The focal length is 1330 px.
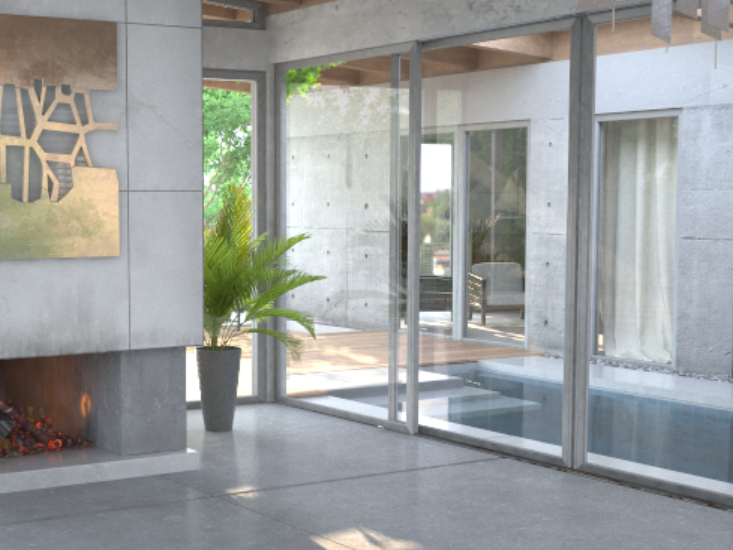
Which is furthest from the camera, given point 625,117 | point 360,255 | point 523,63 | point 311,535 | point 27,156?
point 360,255

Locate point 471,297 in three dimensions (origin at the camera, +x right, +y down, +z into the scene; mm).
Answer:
(695, 153, 9019)

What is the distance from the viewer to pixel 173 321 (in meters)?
7.94

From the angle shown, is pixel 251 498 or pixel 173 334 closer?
pixel 251 498

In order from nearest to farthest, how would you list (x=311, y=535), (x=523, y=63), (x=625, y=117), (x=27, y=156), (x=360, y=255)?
1. (x=311, y=535)
2. (x=27, y=156)
3. (x=625, y=117)
4. (x=523, y=63)
5. (x=360, y=255)

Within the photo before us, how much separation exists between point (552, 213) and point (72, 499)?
3413 mm

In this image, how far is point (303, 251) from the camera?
10.5m

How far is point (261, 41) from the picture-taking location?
34.9 feet

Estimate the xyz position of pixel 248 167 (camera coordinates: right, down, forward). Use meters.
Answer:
(-0.95, -0.87, 10.70)

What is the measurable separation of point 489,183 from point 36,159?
119 inches

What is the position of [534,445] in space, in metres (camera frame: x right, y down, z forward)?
(1.06, 1.09, 8.57)

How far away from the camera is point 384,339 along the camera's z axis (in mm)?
9668

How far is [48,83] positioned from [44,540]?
2594 millimetres

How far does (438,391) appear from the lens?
9.33m

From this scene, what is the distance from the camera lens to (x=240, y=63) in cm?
1055

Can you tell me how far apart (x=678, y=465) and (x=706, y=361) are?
627 mm

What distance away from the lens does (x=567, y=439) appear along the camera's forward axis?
8325mm

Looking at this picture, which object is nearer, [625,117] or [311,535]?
[311,535]

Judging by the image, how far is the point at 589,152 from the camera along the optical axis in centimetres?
811

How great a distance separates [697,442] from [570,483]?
2.56ft

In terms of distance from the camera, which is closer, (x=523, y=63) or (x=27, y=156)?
(x=27, y=156)

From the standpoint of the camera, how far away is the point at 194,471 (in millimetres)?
8038

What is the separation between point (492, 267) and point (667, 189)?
152 cm
